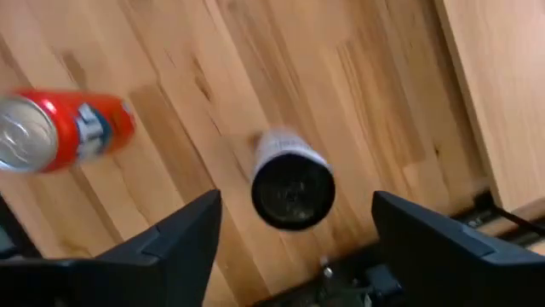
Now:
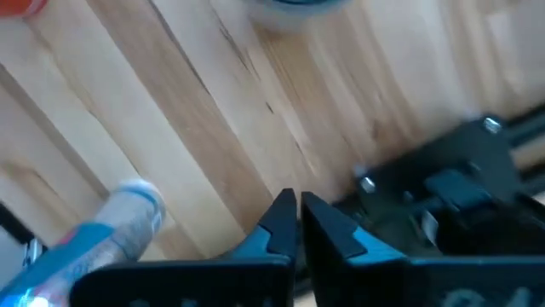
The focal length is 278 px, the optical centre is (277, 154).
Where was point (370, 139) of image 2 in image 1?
[330, 237]
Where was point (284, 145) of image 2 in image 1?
[272, 239]
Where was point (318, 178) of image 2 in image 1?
[295, 264]
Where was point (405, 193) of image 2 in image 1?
[353, 279]
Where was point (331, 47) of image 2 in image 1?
hidden
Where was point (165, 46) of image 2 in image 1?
[199, 171]
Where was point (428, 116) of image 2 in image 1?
[369, 225]
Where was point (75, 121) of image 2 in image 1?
[125, 215]
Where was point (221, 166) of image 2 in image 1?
[226, 252]
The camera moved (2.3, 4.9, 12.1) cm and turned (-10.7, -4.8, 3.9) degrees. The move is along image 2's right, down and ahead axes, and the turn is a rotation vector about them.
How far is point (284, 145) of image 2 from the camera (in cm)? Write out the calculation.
Match in image 1: (272, 239)
Lens distortion: small
Without the rotation = (272, 239) rotated by (10.7, 4.8, -3.9) degrees = (299, 184)
Shift in y = 184 - 145 = 39 px
Pixels from centre = 184 - 154 = 30 px
Depth = (focal length * move down - pixels from centre * move ahead) / shift = (278 * 4.9 - 30 * 12.1) / 39 = (1362.2 - 363) / 39 = 999.2 / 39 = 25.6 cm
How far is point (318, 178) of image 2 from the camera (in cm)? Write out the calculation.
Match in image 1: (295, 264)
Lens distortion: small
Without the rotation = (295, 264) rotated by (10.7, 4.8, -3.9) degrees = (322, 206)
Shift in y = 206 - 178 = 28 px
Pixels from centre = 206 - 154 = 52 px
Depth = (focal length * move down - pixels from centre * move ahead) / shift = (278 * 4.9 - 52 * 12.1) / 28 = (1362.2 - 629.2) / 28 = 733 / 28 = 26.2 cm
